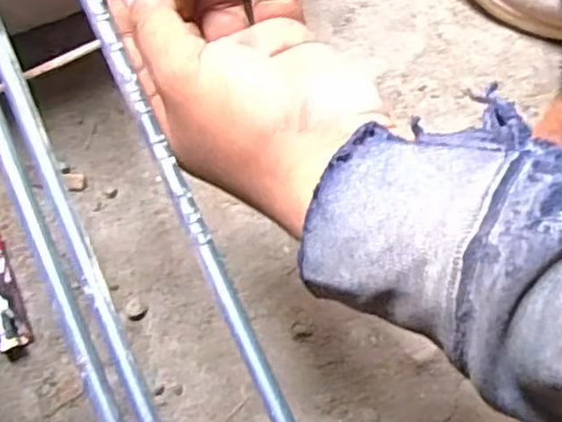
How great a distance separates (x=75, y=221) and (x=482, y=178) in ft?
0.465

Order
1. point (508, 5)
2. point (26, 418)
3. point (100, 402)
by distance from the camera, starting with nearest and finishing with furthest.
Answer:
point (100, 402) < point (26, 418) < point (508, 5)

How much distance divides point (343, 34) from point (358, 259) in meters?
0.320

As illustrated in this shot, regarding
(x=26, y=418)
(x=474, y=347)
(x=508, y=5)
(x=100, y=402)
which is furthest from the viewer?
(x=508, y=5)

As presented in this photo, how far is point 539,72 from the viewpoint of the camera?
0.494 m

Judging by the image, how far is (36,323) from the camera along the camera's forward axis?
1.433 ft

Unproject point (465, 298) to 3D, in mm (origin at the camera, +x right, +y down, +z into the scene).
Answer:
(53, 25, 199)

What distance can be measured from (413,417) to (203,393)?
0.131 m

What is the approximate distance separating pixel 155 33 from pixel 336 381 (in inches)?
10.59

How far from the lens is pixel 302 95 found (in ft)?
0.797

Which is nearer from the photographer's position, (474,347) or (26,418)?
(474,347)

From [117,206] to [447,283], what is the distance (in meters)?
0.307

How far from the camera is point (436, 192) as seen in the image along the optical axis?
8.41 inches

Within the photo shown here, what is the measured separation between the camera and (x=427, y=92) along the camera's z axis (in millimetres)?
494

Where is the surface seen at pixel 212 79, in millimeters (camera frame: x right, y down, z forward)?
(-23, -44, 233)

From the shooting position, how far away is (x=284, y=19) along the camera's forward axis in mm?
285

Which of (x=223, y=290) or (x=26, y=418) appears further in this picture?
(x=26, y=418)

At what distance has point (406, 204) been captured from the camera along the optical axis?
21.5cm

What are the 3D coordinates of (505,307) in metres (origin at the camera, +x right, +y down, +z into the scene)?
(0.062, 0.027, 0.192)

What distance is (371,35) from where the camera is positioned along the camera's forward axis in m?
0.506

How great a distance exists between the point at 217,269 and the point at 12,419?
0.797 feet

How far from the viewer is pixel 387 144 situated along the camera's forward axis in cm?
23.3

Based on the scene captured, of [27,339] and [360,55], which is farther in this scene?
[360,55]
